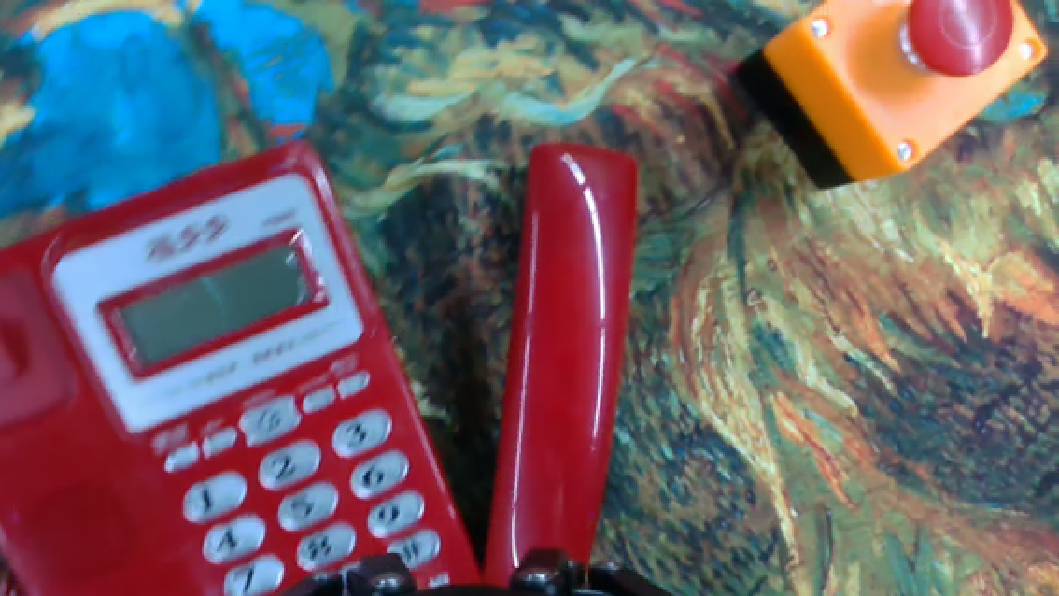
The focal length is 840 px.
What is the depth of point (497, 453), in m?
0.358
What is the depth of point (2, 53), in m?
0.349
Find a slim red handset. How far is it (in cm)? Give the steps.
Pixel: (579, 204)
Edges: (509, 361), (618, 373)
Size in pixels = √((618 - 509)² + (373 - 361)²) = 110 px
Actual size ≈ 4.6 cm
Depth = focal length · actual size / size in pixels = 840 · 4.6 / 110 = 35.1 cm
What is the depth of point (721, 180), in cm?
38.0
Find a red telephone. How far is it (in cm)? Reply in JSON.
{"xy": [152, 357], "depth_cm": 30.8}
